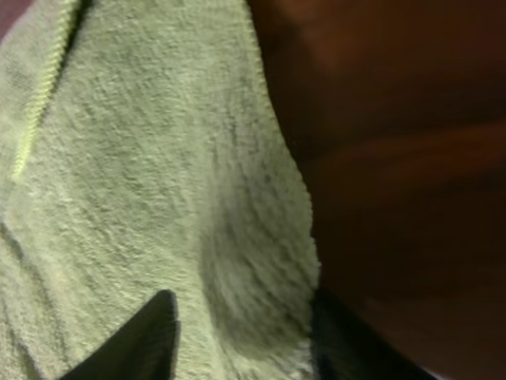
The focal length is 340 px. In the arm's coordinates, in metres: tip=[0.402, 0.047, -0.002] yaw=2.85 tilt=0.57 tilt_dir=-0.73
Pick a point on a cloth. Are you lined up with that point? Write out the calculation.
Cloth: pixel (109, 143)
Spot straight below the gripper: (238, 313)
Gap right in the picture ≈ -0.050 m
Gap up in the picture ≈ 0.045 m
Picture right, in the arm's axes = (cos(yaw), sin(yaw)) = (cos(2.85), sin(2.85)) = (-0.958, 0.287)
Picture up, in the arm's axes = (-sin(yaw), cos(yaw)) = (-0.287, -0.958)
Move = gap right · picture right + gap up · picture up = -0.050 · (-0.958, 0.287) + 0.045 · (-0.287, -0.958) = (0.035, -0.057) m
New position = tip + move = (0.402, 0.047) + (0.035, -0.057) = (0.437, -0.010) m
Distance to move = √(0.035² + (-0.057)²) = 0.067 m
Lined up (within 0.02 m)? 0.067 ≥ 0.02, so no
